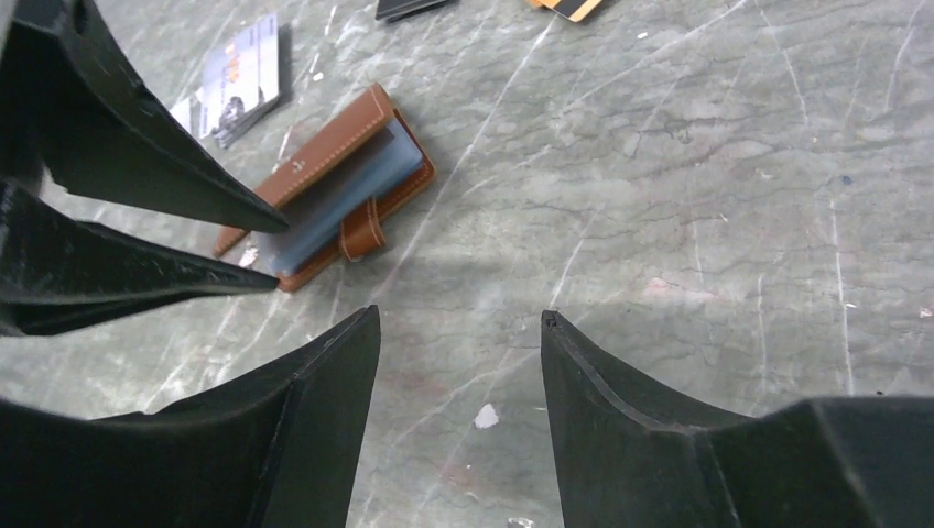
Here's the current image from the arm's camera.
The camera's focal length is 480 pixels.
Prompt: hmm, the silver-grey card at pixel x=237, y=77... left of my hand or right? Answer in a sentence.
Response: The side of the gripper that the silver-grey card at pixel x=237, y=77 is on is the left.

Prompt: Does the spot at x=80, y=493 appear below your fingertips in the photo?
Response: Yes.

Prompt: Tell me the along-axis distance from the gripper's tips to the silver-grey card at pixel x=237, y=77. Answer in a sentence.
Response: The along-axis distance from the fingertips to the silver-grey card at pixel x=237, y=77 works out to 231 mm.

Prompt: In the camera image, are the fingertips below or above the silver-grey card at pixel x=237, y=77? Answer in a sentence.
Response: The fingertips appear below the silver-grey card at pixel x=237, y=77 in the camera image.

